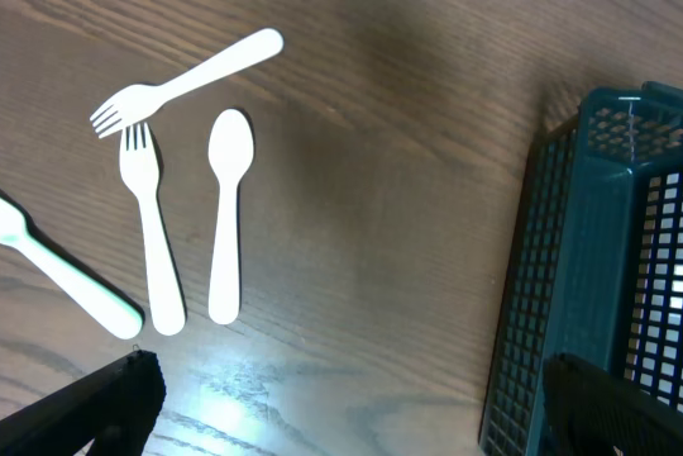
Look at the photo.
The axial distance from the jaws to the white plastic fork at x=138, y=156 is 231 mm.
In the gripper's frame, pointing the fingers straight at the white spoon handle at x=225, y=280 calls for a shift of 93 mm to the left and 102 mm down.
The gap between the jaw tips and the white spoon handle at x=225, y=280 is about 239 mm.
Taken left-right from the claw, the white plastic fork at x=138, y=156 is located 158 mm to the left.
